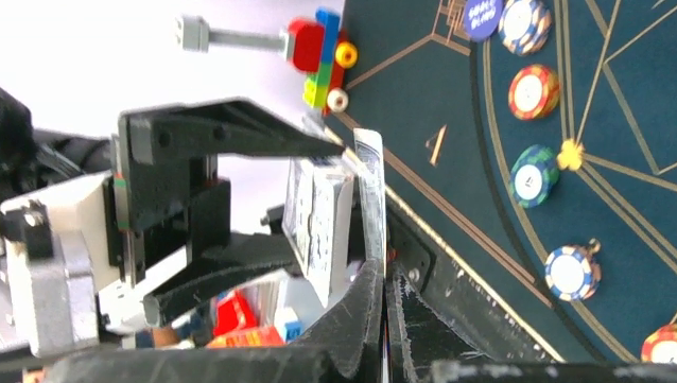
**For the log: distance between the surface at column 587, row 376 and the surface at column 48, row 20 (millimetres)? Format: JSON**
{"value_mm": 727}

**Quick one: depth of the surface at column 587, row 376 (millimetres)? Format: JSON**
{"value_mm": 30}

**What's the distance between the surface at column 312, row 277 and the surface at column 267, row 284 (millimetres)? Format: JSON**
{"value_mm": 816}

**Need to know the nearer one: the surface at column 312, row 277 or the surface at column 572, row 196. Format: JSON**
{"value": "surface at column 312, row 277"}

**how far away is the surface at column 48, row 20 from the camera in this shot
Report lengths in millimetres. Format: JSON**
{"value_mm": 614}

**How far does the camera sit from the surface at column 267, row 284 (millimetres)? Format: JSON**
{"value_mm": 1051}

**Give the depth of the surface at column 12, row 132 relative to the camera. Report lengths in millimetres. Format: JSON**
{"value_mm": 257}

